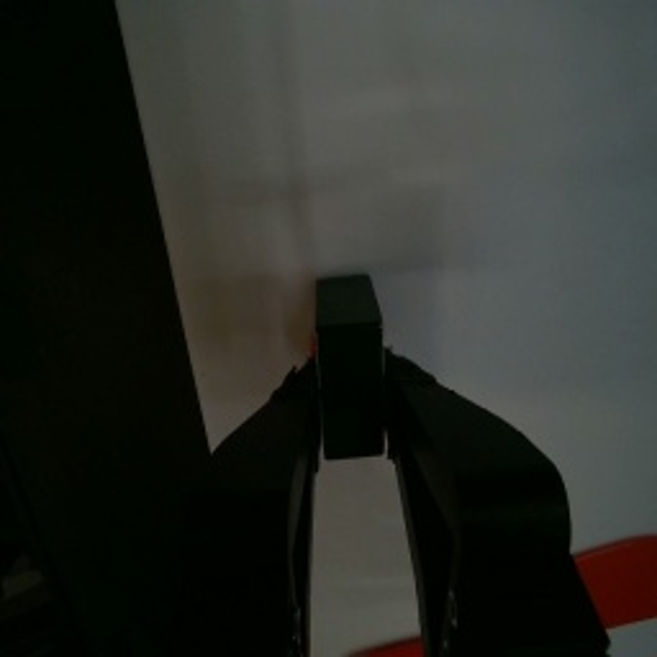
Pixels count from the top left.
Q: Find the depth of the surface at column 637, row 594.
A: 19.8 centimeters.
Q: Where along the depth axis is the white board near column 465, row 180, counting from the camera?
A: I'd say 14.8 centimeters.
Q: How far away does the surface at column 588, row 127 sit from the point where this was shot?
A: About 14.1 centimeters.
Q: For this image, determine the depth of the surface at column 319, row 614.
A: Its depth is about 21.2 centimeters.
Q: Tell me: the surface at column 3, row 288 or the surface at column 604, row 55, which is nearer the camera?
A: The surface at column 604, row 55 is closer.
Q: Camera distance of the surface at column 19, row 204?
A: It's roughly 15.8 centimeters from the lens.
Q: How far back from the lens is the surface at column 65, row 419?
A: 18.4 centimeters, roughly.
